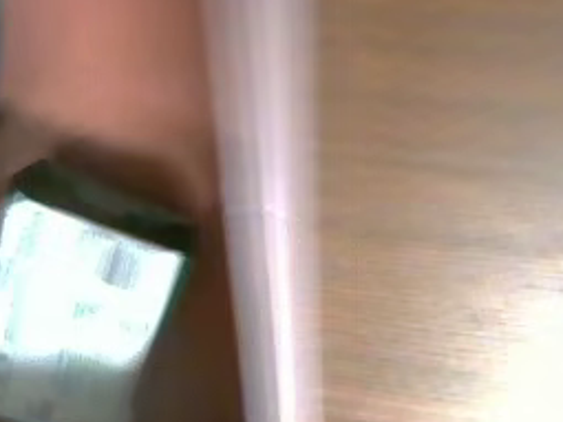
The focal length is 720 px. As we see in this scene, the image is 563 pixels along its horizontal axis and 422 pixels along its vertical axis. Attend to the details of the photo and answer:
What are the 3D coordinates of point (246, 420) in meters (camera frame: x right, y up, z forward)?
(-0.013, -0.074, 0.259)

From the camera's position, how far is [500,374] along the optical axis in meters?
0.239

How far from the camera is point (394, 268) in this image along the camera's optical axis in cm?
22.7

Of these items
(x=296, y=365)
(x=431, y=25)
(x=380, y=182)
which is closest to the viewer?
(x=431, y=25)

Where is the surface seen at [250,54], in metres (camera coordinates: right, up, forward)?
(-0.009, 0.045, 0.202)

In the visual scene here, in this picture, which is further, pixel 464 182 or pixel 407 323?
pixel 407 323

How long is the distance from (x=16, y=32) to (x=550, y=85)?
0.154 meters

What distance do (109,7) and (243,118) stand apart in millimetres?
51

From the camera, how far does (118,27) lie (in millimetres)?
203

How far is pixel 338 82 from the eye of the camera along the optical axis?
204 millimetres

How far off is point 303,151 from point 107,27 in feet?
0.224

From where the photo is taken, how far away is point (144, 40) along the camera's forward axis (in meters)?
0.204

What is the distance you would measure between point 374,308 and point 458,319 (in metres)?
0.026

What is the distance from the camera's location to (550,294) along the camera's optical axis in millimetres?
225

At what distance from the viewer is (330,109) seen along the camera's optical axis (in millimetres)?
207

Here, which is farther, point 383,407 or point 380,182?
point 383,407

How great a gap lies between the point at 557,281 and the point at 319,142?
0.272 feet

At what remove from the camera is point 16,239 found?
0.205 m

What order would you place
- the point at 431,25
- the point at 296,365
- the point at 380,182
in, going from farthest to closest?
the point at 296,365, the point at 380,182, the point at 431,25

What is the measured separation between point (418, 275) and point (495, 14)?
0.081m

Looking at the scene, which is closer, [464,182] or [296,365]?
[464,182]

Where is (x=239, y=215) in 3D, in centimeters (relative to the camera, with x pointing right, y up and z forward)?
(-1.3, -0.1, 22.4)

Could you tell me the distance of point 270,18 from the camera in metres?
0.197
